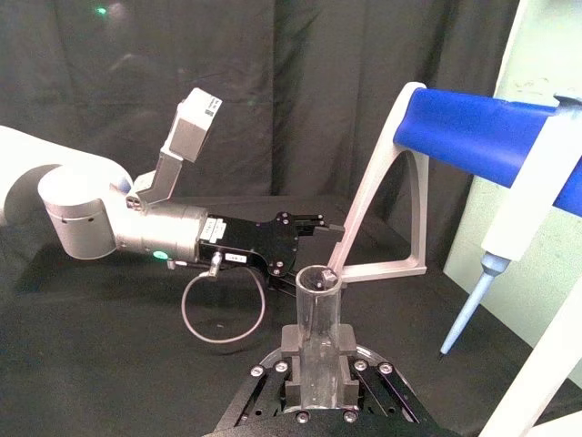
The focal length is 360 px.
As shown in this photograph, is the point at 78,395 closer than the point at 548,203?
No

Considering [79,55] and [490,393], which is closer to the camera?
[490,393]

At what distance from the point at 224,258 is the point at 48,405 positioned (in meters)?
0.195

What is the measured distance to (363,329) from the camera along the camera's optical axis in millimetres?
443

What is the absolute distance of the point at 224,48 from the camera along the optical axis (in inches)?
26.82

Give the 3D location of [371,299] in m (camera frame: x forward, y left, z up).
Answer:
(0.500, -0.113, -0.112)

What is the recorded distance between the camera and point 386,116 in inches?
31.48

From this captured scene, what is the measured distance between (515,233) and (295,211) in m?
0.529

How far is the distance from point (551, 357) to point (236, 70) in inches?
26.18

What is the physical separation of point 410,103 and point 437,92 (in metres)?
0.039

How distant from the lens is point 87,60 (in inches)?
25.64

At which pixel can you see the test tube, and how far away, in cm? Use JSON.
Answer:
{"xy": [319, 320], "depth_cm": 12.9}

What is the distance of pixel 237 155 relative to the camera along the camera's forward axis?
2.563 feet

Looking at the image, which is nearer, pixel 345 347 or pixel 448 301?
pixel 345 347

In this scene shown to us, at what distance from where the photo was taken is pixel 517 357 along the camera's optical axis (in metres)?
0.417

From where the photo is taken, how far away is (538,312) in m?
0.731

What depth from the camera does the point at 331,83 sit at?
0.754 meters

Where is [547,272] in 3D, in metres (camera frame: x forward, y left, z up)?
(0.706, -0.512, -0.106)
